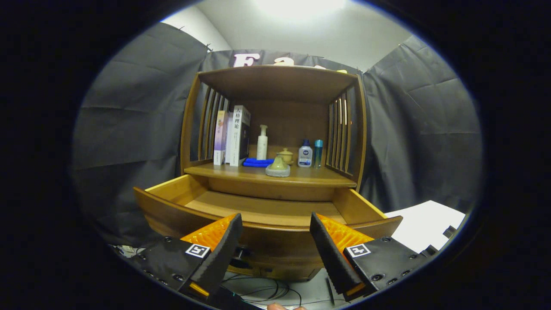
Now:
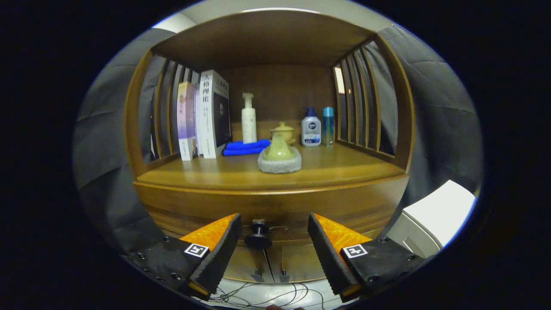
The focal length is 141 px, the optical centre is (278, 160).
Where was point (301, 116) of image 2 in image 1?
[299, 144]
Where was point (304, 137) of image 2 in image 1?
[299, 160]
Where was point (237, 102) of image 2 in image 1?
[255, 130]
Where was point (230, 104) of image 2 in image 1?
[250, 130]
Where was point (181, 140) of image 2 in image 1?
[216, 151]
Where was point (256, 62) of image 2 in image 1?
[272, 99]
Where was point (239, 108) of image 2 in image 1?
[257, 135]
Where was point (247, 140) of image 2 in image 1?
[259, 158]
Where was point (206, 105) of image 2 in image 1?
[236, 130]
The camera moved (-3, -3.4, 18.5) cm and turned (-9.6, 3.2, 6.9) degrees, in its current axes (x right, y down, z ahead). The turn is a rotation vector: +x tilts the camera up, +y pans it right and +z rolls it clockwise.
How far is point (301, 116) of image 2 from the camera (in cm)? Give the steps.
Match in image 1: (299, 144)
Lens distortion: too large to triangulate
Depth ≈ 48.1 cm
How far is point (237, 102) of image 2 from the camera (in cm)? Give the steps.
Match in image 1: (255, 130)
Lens distortion: too large to triangulate
Depth ≈ 45.4 cm
